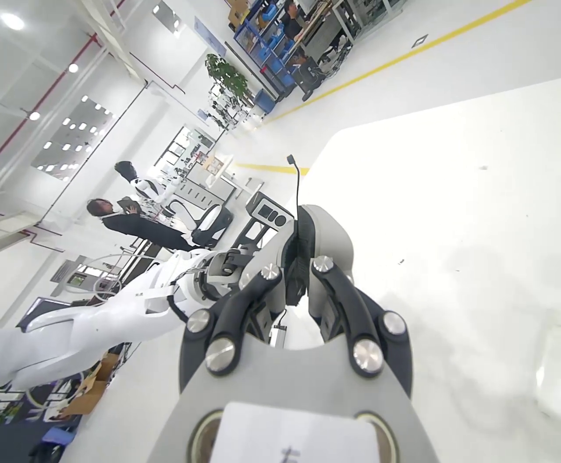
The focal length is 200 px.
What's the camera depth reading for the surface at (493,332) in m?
About 0.23 meters from the camera.
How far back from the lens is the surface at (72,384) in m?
2.76 meters, roughly.
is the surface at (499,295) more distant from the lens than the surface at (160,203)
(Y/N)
N
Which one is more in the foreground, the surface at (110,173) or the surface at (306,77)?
That would be the surface at (306,77).
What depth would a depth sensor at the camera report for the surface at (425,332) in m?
About 0.27 meters.
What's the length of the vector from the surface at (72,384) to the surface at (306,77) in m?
Close to 5.98 meters.
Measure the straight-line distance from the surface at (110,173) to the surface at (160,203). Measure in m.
I'd say 4.14 meters.
